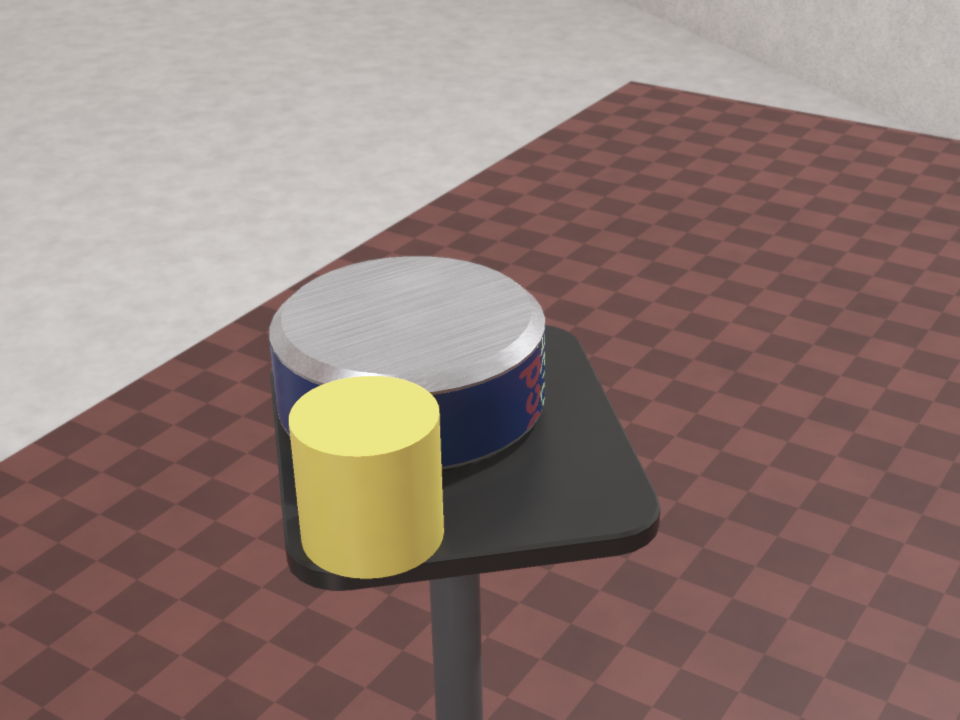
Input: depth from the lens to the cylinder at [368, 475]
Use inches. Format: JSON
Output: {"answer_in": 13.4}
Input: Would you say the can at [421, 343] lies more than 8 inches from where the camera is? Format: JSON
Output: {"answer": true}
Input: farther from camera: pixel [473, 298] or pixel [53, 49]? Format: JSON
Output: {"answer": "pixel [53, 49]"}
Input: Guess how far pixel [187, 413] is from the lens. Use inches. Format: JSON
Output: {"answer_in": 32.5}
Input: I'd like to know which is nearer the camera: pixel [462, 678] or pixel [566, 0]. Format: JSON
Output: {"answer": "pixel [462, 678]"}
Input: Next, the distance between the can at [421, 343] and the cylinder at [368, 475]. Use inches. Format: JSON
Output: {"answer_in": 2.6}
